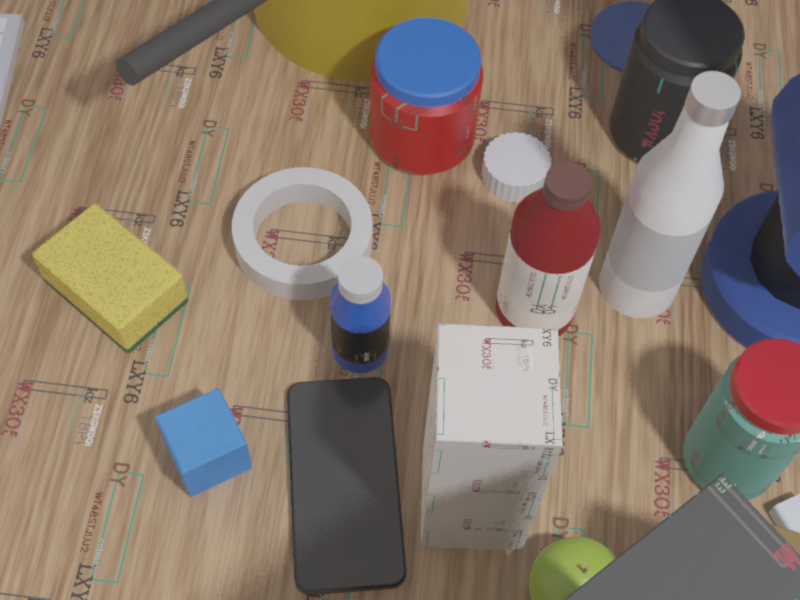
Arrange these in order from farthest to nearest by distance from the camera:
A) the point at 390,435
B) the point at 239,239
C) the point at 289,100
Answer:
the point at 289,100 > the point at 239,239 > the point at 390,435

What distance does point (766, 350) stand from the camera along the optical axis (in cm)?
73.2

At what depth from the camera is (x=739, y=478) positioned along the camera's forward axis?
77.7 cm

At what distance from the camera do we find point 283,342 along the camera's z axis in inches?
34.26

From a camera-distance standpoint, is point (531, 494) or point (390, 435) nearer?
point (531, 494)

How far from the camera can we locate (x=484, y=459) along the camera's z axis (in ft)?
2.152

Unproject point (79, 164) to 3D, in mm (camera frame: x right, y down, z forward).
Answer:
(-262, -111, 947)

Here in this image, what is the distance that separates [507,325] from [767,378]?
21.5 centimetres

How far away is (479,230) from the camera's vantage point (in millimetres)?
926

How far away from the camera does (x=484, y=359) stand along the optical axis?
0.660 m

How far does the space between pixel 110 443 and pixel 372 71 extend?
343 mm

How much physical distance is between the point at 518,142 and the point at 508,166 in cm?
2.6

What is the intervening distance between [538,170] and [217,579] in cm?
40.3

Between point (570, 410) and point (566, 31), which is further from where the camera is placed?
point (566, 31)

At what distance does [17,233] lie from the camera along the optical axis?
91.2 cm

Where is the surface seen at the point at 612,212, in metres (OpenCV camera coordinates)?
(0.172, -0.071, 0.939)

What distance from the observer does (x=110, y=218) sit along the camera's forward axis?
0.874 metres

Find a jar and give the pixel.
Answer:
(749,420)
